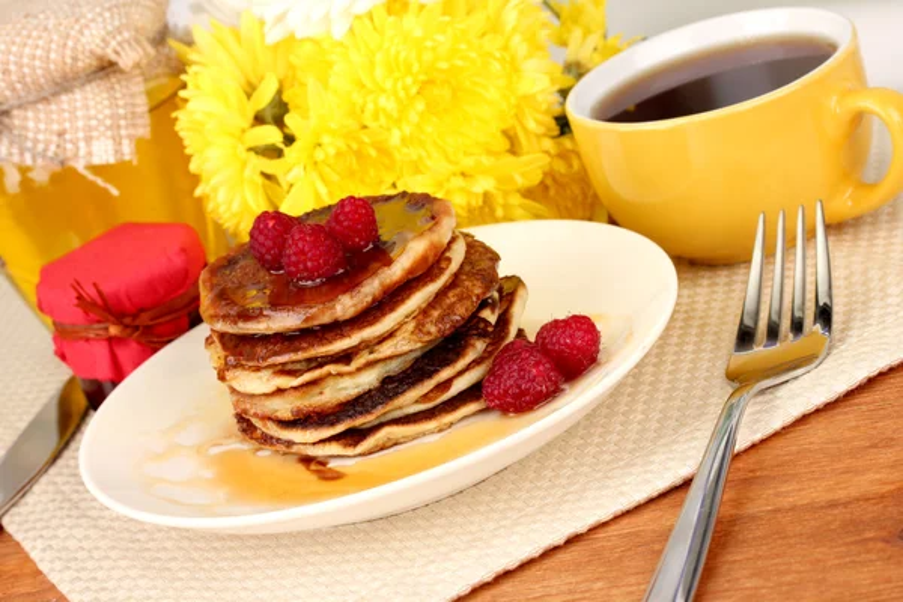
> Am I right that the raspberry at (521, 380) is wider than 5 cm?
No.
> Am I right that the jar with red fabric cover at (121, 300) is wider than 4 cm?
Yes.
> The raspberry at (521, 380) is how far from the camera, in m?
0.486
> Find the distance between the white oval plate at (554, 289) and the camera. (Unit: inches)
22.5
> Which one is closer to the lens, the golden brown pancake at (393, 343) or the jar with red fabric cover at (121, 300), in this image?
golden brown pancake
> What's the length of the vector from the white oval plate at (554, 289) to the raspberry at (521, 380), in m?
0.091
